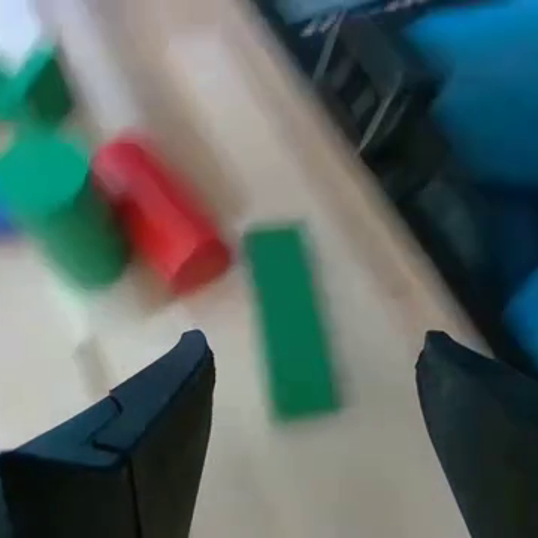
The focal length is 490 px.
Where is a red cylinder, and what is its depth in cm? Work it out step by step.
Position in the image: (169, 229)
Edge pixels: (109, 143), (206, 282)
Apparent size = √((206 − 109)² + (282 − 143)²) = 169 px
Actual size ≈ 6.6 cm
Distance = focal length × actual size ÷ apparent size = 490 × 6.6 ÷ 169 = 19.1 cm
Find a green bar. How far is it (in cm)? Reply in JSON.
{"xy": [302, 386], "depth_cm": 16.7}
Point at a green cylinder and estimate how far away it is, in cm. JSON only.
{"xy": [41, 178], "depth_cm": 14.1}
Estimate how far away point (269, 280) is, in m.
0.183
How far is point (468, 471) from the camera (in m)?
0.083
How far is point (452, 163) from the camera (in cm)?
18.4
